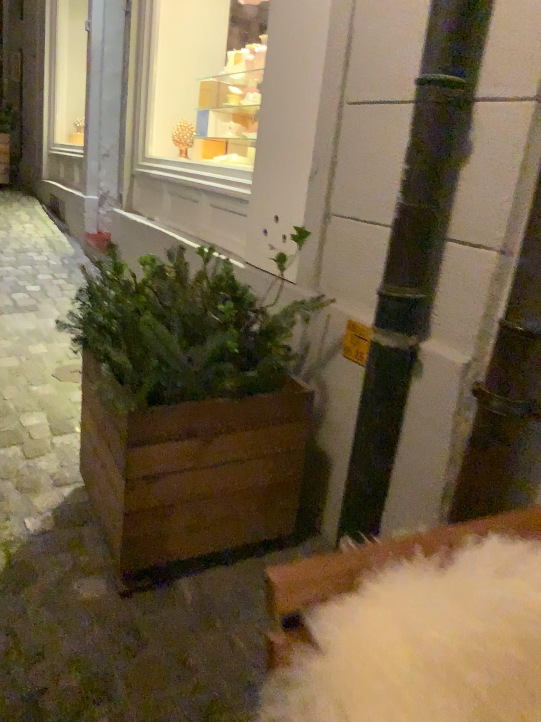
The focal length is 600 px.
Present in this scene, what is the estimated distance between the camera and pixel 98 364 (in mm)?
1444

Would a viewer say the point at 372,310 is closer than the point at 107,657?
No

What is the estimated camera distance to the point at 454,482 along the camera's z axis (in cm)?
135

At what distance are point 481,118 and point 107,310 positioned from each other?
3.26ft

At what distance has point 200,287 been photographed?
1705 millimetres

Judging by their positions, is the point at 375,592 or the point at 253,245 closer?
the point at 375,592

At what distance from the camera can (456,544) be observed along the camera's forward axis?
66 cm

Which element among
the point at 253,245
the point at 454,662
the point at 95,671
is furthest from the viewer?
the point at 253,245

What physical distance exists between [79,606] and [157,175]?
7.65 ft

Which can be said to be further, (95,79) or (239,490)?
(95,79)

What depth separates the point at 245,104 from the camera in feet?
11.0

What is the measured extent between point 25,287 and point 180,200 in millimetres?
1220

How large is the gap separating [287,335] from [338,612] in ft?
4.14

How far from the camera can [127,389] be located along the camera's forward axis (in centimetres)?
142

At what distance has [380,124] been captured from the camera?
5.37 feet

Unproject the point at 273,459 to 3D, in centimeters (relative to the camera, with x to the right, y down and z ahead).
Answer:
(1, 30, 167)

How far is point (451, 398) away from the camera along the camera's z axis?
1.43 meters

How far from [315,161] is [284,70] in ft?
1.33

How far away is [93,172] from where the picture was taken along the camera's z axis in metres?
4.49

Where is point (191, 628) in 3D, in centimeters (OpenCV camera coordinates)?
(-20, 70, 152)

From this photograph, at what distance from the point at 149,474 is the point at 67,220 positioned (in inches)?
156

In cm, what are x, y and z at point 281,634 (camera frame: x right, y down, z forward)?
(1, 28, 60)

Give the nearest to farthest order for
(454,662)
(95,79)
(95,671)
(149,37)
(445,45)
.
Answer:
(454,662), (445,45), (95,671), (149,37), (95,79)
